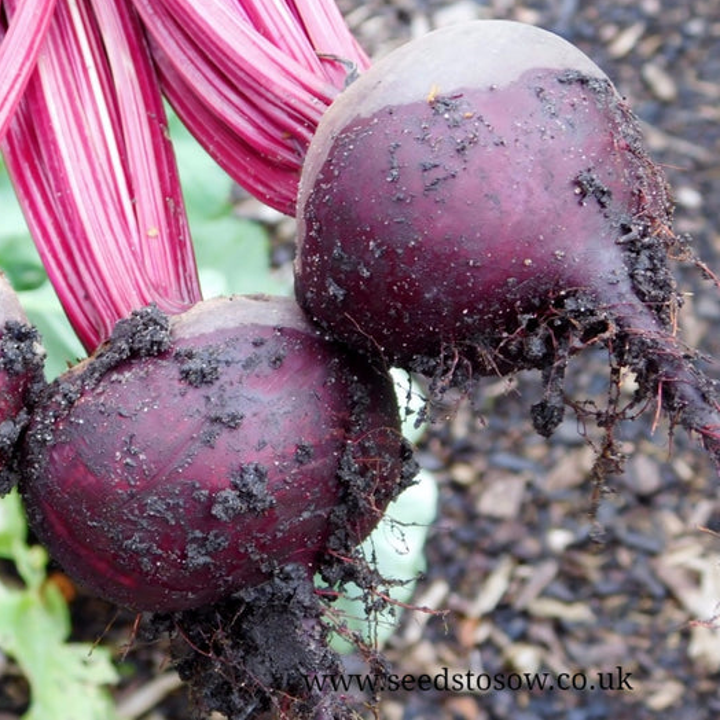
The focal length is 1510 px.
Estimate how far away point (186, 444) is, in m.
0.324
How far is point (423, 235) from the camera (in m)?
0.310
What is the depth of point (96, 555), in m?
0.336
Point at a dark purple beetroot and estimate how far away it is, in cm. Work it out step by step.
Location: (210, 454)
Opposite edges: (26, 503), (395, 404)
Apparent size = √((395 - 26)² + (503 - 404)²) = 382 px
True size ≈ 8.4 cm
Depth = focal length · true size / apparent size = 1510 · 8.4 / 382 = 33.2 cm
